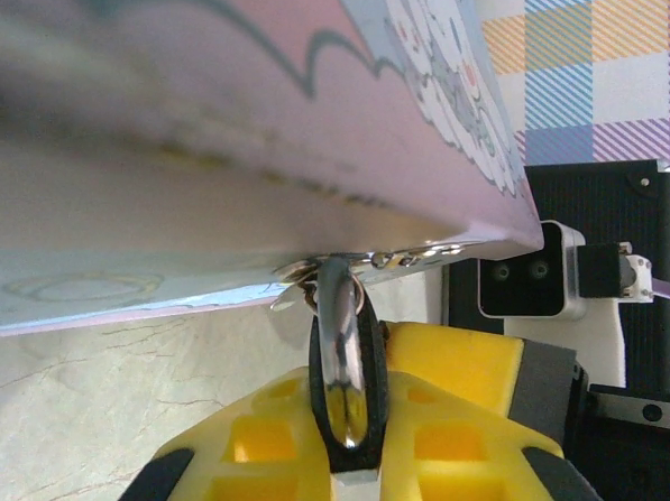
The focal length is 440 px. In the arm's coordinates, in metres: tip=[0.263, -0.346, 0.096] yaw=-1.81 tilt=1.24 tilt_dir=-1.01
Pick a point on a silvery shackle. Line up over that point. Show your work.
Silvery shackle: at (328, 288)
Going straight down, the gripper lands at: (106, 384)
Gap right in the picture ~ -0.028 m, ignoring height (the point only appears right of the landing spot because of the viewpoint)
Gap up in the picture ~ 0.018 m
Picture right, in the arm's axes = (cos(yaw), sin(yaw)) = (cos(-1.81), sin(-1.81)) = (-0.237, -0.972)
Picture up, in the arm's axes = (-sin(yaw), cos(yaw)) = (0.972, -0.237)
Move = gap right * picture right + gap up * picture up = -0.028 * (-0.237, -0.972) + 0.018 * (0.972, -0.237) = (0.024, 0.023) m
Goal = tip + move = (0.263, -0.346) + (0.024, 0.023) = (0.287, -0.323) m
Length of the move = sqrt(0.024**2 + 0.023**2) = 0.033 m
Lined up already (within 0.02 m)? 0.033 >= 0.02, so no
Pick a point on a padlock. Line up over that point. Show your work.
Padlock: at (343, 396)
Going straight down, the gripper lands at: (106, 384)
Gap right in the picture ~ -0.027 m, ignoring height (the point only appears right of the landing spot because of the viewpoint)
Gap up in the picture ~ 0.002 m
Picture right, in the arm's axes = (cos(yaw), sin(yaw)) = (cos(-1.81), sin(-1.81)) = (-0.237, -0.972)
Picture up, in the arm's axes = (-sin(yaw), cos(yaw)) = (0.972, -0.237)
Move = gap right * picture right + gap up * picture up = -0.027 * (-0.237, -0.972) + 0.002 * (0.972, -0.237) = (0.008, 0.026) m
Goal = tip + move = (0.263, -0.346) + (0.008, 0.026) = (0.271, -0.320) m
Length of the move = sqrt(0.008**2 + 0.026**2) = 0.027 m
Lined up already (within 0.02 m)? 0.027 >= 0.02, so no
